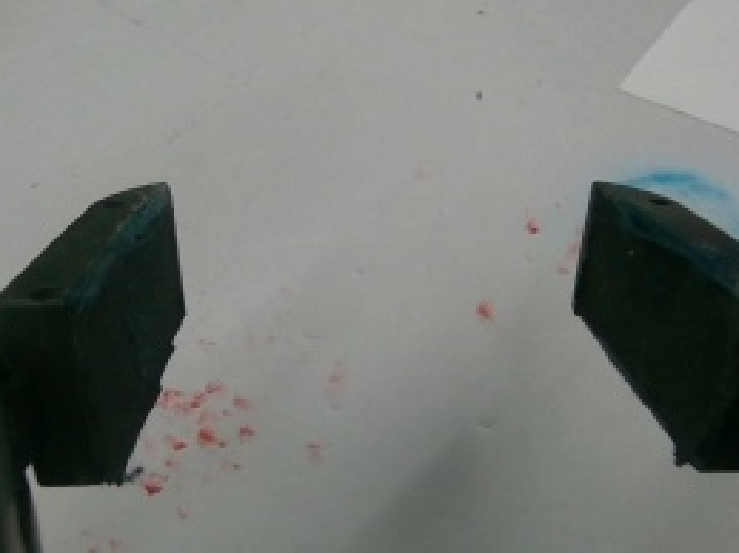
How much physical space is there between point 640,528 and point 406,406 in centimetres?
5.6

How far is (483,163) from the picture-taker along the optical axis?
18.9cm

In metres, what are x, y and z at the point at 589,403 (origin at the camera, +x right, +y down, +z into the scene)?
(0.051, 0.029, 0.145)

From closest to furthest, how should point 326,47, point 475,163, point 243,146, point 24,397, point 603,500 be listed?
1. point 24,397
2. point 603,500
3. point 475,163
4. point 243,146
5. point 326,47

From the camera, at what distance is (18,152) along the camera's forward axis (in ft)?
0.774

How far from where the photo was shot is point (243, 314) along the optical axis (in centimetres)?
17.5

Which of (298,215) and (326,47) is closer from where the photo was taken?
(298,215)

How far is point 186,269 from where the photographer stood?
188 millimetres

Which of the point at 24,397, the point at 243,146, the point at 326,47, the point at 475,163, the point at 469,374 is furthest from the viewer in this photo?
the point at 326,47

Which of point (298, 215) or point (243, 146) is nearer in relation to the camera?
point (298, 215)

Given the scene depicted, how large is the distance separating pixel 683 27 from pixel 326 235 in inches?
5.40

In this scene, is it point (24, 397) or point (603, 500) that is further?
point (603, 500)

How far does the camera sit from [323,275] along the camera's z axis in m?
0.178

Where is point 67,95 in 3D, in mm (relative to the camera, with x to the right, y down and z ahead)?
(-126, -75, 251)

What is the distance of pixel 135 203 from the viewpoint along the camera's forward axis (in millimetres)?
97

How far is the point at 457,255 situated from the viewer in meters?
0.173

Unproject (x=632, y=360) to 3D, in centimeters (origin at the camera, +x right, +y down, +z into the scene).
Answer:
(4.1, 1.3, 9.8)

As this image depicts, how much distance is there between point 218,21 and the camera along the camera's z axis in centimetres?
26.1

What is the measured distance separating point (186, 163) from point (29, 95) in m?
0.098

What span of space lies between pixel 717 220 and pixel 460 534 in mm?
105

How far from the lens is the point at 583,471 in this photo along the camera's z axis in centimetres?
13.7

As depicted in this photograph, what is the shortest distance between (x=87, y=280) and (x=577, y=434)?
0.111 m

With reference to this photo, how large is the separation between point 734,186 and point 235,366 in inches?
5.64
